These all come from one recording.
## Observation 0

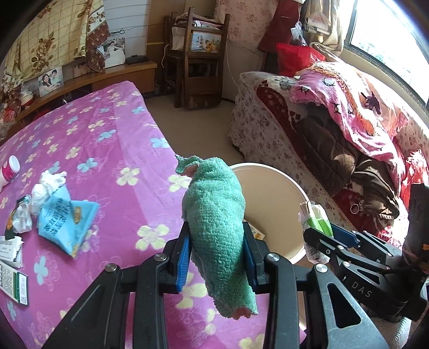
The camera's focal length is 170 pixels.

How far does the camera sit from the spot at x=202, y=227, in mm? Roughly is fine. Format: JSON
{"estimate_mm": 97}

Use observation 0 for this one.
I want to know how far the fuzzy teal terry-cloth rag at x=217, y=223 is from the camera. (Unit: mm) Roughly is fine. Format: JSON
{"estimate_mm": 97}

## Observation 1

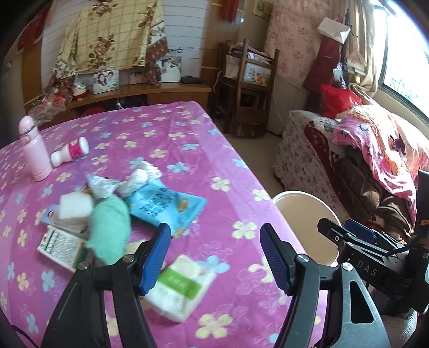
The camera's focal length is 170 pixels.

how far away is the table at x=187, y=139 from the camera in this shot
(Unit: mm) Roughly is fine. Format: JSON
{"estimate_mm": 432}

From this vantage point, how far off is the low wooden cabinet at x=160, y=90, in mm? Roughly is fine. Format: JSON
{"estimate_mm": 1156}

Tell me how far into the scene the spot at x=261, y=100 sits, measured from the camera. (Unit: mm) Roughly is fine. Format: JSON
{"estimate_mm": 1377}

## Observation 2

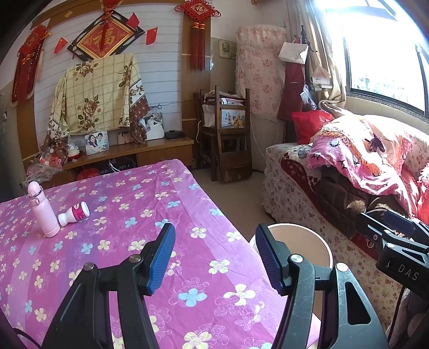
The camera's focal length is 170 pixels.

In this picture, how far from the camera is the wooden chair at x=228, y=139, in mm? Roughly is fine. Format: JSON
{"estimate_mm": 1572}

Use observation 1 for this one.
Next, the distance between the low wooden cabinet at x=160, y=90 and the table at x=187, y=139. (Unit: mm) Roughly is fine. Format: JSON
{"estimate_mm": 1041}

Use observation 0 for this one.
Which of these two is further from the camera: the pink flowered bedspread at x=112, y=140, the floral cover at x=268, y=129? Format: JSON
{"estimate": "floral cover"}

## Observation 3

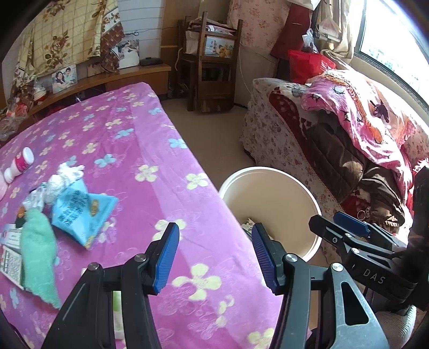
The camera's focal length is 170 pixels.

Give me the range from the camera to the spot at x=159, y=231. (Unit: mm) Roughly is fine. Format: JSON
{"estimate_mm": 190}

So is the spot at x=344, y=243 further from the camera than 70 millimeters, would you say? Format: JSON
{"estimate": true}

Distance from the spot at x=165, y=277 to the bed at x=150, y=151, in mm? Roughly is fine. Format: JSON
{"estimate_mm": 253}

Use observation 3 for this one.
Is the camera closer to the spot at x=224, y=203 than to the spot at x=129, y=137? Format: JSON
{"estimate": true}

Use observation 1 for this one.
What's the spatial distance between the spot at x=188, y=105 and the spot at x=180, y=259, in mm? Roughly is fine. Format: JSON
{"estimate_mm": 638}

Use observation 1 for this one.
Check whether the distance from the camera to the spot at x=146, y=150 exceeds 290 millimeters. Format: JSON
{"estimate": true}

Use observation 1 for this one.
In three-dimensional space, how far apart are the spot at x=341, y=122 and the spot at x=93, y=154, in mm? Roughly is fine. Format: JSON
{"estimate_mm": 908}

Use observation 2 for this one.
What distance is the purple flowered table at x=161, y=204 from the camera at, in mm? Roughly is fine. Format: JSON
{"estimate_mm": 474}

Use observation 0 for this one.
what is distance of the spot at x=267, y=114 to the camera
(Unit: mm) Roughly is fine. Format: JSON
{"estimate_mm": 654}

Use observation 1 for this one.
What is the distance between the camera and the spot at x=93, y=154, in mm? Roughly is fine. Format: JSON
{"estimate_mm": 338}

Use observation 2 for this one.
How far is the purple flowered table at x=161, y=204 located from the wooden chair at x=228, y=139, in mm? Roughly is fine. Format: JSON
{"estimate_mm": 1240}

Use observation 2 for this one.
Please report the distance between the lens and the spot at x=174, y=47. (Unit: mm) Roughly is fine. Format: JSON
{"estimate_mm": 1268}

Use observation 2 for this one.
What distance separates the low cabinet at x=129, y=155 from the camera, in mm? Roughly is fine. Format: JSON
{"estimate_mm": 1374}

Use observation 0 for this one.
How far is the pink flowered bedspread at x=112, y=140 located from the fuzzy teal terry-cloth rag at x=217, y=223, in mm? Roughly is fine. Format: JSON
{"estimate_mm": 295}

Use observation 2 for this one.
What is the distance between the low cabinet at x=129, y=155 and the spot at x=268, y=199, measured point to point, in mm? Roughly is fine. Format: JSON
{"estimate_mm": 1249}

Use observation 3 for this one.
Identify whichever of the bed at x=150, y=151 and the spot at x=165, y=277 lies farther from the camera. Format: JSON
{"estimate": "bed at x=150, y=151"}

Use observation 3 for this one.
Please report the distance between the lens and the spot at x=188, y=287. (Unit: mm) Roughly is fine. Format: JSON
{"estimate_mm": 152}

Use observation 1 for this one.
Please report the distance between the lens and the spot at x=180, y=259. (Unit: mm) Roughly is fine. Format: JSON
{"estimate_mm": 181}

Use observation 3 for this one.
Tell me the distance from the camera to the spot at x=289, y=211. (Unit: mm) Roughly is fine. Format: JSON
{"estimate_mm": 450}

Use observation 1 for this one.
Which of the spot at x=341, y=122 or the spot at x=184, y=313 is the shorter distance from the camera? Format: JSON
{"estimate": "spot at x=184, y=313"}

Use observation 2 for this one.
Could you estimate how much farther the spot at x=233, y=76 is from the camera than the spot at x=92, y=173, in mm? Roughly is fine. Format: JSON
{"estimate_mm": 507}

